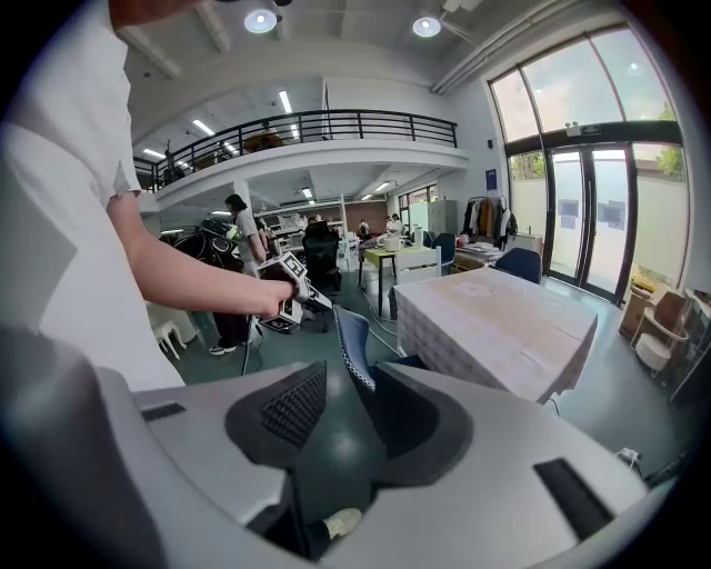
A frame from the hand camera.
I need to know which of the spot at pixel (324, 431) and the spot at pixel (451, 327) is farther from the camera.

spot at pixel (324, 431)

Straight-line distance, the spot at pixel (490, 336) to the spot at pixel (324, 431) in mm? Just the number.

1007

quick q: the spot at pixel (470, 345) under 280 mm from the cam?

no

